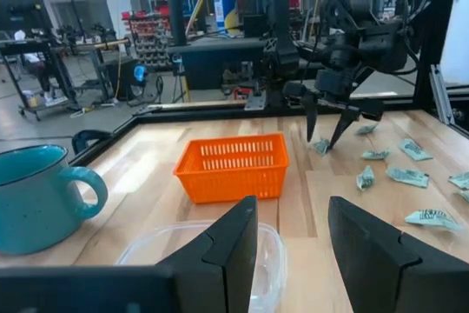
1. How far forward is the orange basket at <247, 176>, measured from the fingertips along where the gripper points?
Around 9 in
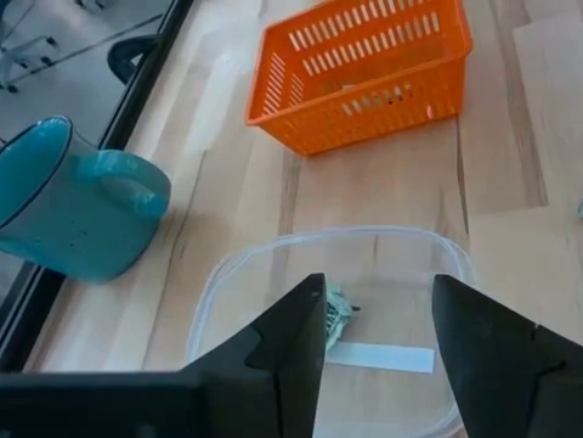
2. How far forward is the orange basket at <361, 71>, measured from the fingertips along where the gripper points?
Around 10 in
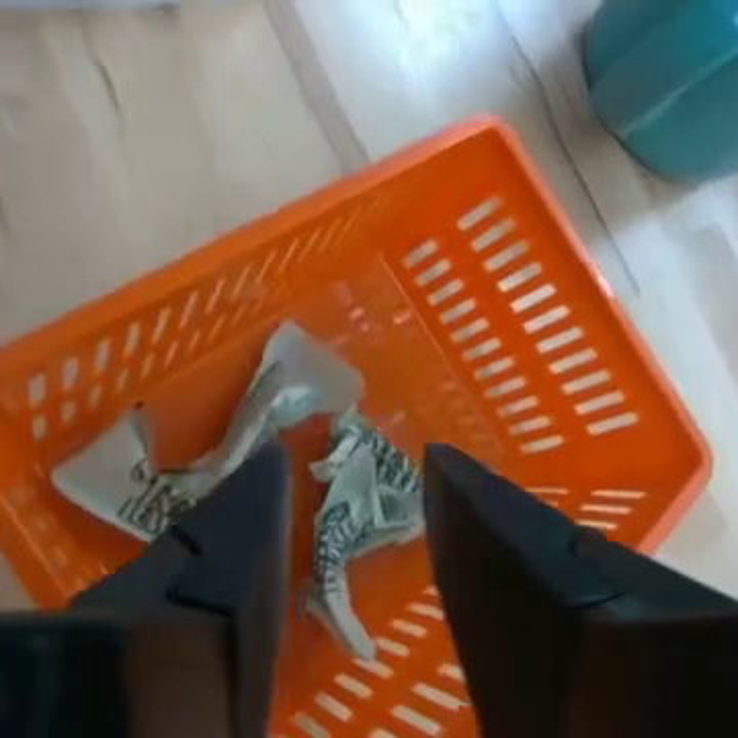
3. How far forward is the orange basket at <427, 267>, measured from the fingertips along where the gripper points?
Around 4 in
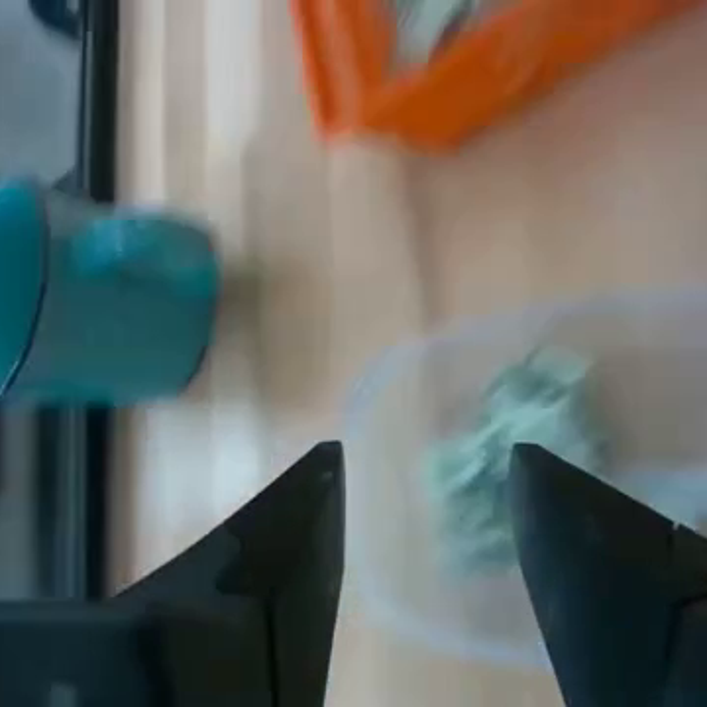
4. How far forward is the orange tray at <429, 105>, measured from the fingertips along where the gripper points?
Around 6 in
